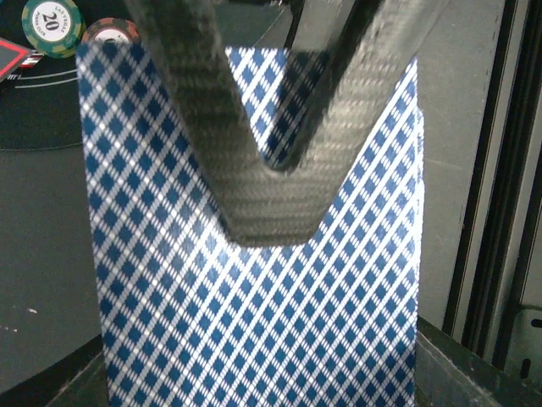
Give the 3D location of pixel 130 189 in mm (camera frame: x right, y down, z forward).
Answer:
(-26, -3, 60)

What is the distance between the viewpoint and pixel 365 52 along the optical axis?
51 mm

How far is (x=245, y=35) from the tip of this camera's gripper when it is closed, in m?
0.208

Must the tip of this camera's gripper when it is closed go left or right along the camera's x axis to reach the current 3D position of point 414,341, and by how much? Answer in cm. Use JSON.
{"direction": "right", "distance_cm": 3.0}

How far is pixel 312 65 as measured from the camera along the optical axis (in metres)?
0.062

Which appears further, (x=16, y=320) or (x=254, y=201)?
(x=16, y=320)

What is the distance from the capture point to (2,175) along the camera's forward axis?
243mm

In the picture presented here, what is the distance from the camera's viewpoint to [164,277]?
0.062 m

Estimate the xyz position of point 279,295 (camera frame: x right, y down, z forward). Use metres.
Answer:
(0.002, 0.018, 0.065)

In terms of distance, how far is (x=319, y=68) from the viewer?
0.063 metres

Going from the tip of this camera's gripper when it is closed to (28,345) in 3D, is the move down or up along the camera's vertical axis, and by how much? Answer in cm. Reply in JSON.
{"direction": "down", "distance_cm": 7.4}

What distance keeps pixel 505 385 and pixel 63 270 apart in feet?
0.902

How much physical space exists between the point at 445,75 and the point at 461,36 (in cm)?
3.0

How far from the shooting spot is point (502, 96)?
0.790 ft

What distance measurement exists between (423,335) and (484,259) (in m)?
0.223

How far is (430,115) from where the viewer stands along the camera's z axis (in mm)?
240

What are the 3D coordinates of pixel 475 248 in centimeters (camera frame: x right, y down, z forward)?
(15.5, 3.2, 25.1)

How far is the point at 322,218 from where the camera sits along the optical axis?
0.064m

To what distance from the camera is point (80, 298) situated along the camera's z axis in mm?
250

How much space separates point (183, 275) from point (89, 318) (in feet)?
0.774

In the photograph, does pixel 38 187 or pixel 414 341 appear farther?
pixel 38 187

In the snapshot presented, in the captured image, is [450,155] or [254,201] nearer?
[254,201]

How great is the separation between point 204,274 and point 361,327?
0.034m

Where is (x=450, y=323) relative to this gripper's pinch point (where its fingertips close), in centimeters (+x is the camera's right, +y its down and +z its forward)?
(13.8, 5.7, 15.8)

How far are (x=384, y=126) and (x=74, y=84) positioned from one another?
0.813ft
